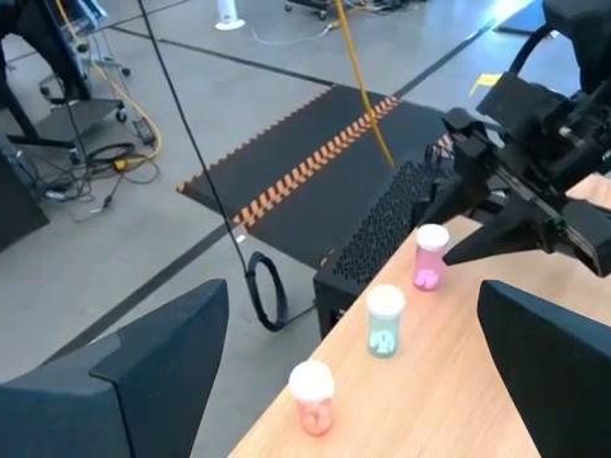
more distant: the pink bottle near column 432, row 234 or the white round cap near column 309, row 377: pink bottle
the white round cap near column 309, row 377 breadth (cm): 3
